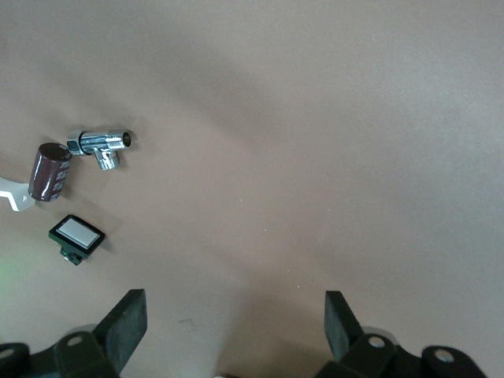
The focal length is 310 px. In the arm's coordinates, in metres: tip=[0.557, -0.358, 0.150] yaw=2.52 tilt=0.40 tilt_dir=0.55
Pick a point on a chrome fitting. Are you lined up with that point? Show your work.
Chrome fitting: at (98, 143)
Going straight down, the gripper lands at: (268, 186)
Offset right in the picture ≈ -0.160 m
Offset up in the picture ≈ 0.047 m
Picture right, in the arm's axes = (cos(yaw), sin(yaw)) = (cos(2.52), sin(2.52)) = (-0.813, 0.582)
Picture up, in the arm's axes = (-sin(yaw), cos(yaw)) = (-0.582, -0.813)
Move = offset right × picture right + offset up × picture up = -0.160 × (-0.813, 0.582) + 0.047 × (-0.582, -0.813) = (0.103, -0.131) m
Goal = tip + move = (0.557, -0.358) + (0.103, -0.131) = (0.660, -0.489) m
Length of the move = √(0.103² + (-0.131)²) = 0.167 m
Lined up (within 0.02 m)? 0.167 ≥ 0.02, so no
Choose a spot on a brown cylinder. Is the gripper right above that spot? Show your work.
Brown cylinder: at (51, 172)
Going straight down, the gripper lands at: (268, 186)
Offset right in the picture ≈ -0.220 m
Offset up in the picture ≈ 0.016 m
Picture right, in the arm's axes = (cos(yaw), sin(yaw)) = (cos(2.52), sin(2.52)) = (-0.813, 0.582)
Picture up, in the arm's axes = (-sin(yaw), cos(yaw)) = (-0.582, -0.813)
Move = offset right × picture right + offset up × picture up = -0.220 × (-0.813, 0.582) + 0.016 × (-0.582, -0.813) = (0.170, -0.141) m
Goal = tip + move = (0.557, -0.358) + (0.170, -0.141) = (0.727, -0.499) m
Length of the move = √(0.170² + (-0.141)²) = 0.221 m
Lined up (within 0.02 m)? 0.221 ≥ 0.02, so no
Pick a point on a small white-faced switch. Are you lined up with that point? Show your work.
Small white-faced switch: at (75, 239)
Going straight down, the gripper lands at: (268, 186)
Offset right in the picture ≈ -0.221 m
Offset up in the picture ≈ -0.068 m
Picture right, in the arm's axes = (cos(yaw), sin(yaw)) = (cos(2.52), sin(2.52)) = (-0.813, 0.582)
Picture up, in the arm's axes = (-sin(yaw), cos(yaw)) = (-0.582, -0.813)
Move = offset right × picture right + offset up × picture up = -0.221 × (-0.813, 0.582) + (-0.068) × (-0.582, -0.813) = (0.219, -0.073) m
Goal = tip + move = (0.557, -0.358) + (0.219, -0.073) = (0.776, -0.431) m
Length of the move = √(0.219² + (-0.073)²) = 0.231 m
Lined up (within 0.02 m)? 0.231 ≥ 0.02, so no
